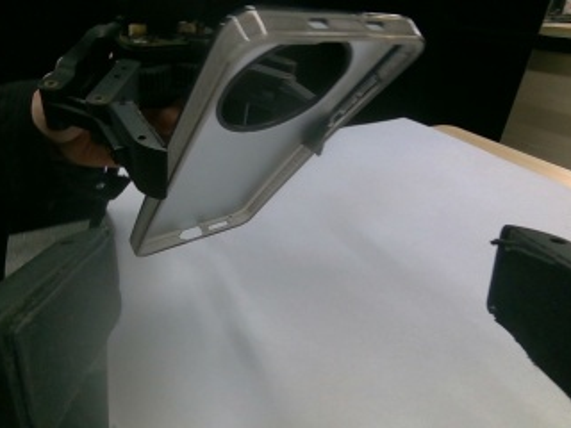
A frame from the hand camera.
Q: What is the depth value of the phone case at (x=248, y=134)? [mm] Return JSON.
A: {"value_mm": 159}
